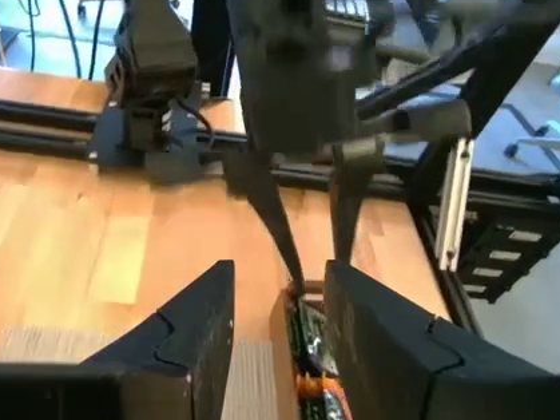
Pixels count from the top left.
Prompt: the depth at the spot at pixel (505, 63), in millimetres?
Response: 459 millimetres

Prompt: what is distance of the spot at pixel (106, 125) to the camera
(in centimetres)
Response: 52.2 centimetres

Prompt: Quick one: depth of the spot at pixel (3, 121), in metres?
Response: 0.513 metres

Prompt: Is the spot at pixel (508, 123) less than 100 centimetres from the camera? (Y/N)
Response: N

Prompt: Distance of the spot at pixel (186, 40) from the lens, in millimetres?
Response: 441 millimetres

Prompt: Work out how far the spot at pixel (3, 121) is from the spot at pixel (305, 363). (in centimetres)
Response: 47.1 centimetres

